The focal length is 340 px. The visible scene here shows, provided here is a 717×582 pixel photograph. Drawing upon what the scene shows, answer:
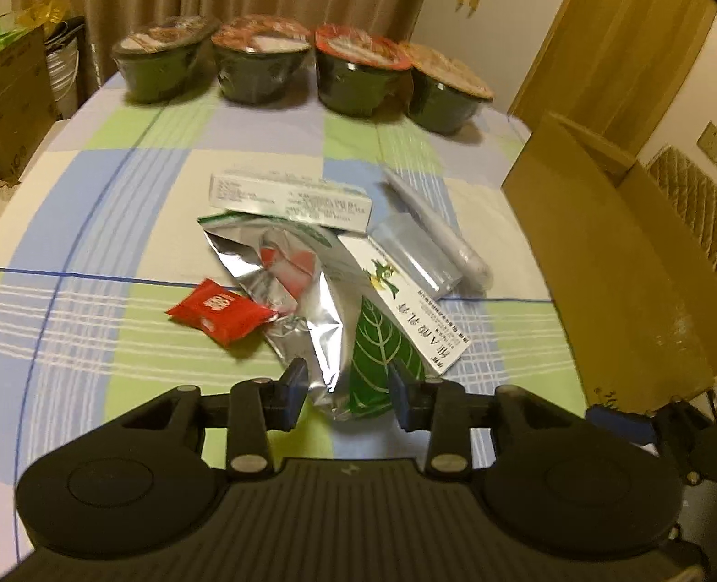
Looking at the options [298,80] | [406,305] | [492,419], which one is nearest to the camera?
[492,419]

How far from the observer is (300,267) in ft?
0.625

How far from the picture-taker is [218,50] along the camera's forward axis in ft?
1.004

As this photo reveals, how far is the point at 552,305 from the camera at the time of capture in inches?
12.48

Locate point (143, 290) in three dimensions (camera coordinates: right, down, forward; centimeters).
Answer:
(-15.8, 0.0, 21.7)

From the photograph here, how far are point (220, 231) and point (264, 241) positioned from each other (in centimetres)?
3.7

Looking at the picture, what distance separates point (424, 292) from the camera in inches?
10.62

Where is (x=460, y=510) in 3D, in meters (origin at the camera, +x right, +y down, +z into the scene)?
(0.018, 0.038, 0.049)

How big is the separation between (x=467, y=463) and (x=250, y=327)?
0.163 metres

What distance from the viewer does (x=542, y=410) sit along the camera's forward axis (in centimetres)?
8.3

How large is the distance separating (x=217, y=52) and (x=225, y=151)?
0.140m

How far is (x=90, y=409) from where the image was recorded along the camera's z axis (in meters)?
0.159

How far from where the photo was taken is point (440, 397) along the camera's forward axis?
0.095 meters

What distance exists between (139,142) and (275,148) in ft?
0.533

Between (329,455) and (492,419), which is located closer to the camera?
(492,419)

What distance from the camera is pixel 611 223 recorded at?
0.238 metres

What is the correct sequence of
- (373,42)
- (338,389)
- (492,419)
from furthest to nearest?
(373,42) → (338,389) → (492,419)

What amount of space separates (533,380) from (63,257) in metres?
0.413

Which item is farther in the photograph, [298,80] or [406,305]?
[298,80]

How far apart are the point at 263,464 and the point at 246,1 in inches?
57.00

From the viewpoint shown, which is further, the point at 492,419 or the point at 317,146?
the point at 317,146

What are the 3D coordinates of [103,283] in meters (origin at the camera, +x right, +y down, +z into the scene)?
(-0.195, -0.005, 0.209)

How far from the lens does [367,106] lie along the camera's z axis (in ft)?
1.336
